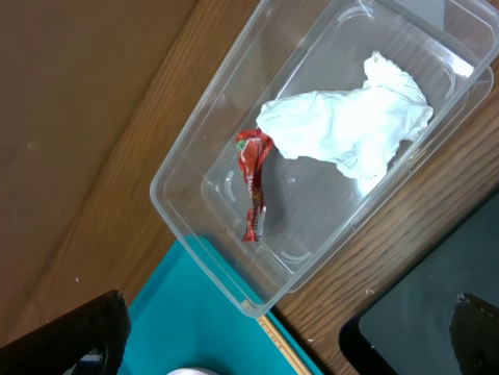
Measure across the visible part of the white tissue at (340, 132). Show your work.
Real span ~ 15.6 cm
Endpoints: (287, 158), (422, 94)
Apparent span = sqrt((422 - 287)**2 + (158 - 94)**2) = 149 px
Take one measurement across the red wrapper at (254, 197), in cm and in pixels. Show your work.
Real span ~ 13.2 cm
Endpoints: (254, 129), (254, 241)
Apparent span = 241 - 129 = 112 px
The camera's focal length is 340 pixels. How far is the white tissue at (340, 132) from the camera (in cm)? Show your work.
Depth = focal length * real span / apparent span = 340 * 15.6 / 149 = 35.6 cm
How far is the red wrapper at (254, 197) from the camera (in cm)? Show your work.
Depth = focal length * real span / apparent span = 340 * 13.2 / 112 = 40.1 cm
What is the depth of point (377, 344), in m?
0.37
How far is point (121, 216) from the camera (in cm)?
54.7
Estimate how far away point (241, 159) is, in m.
0.40
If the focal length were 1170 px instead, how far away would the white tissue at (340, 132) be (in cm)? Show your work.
Depth = focal length * real span / apparent span = 1170 * 15.6 / 149 = 122.5 cm
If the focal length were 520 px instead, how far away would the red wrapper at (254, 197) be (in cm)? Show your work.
Depth = focal length * real span / apparent span = 520 * 13.2 / 112 = 61.3 cm
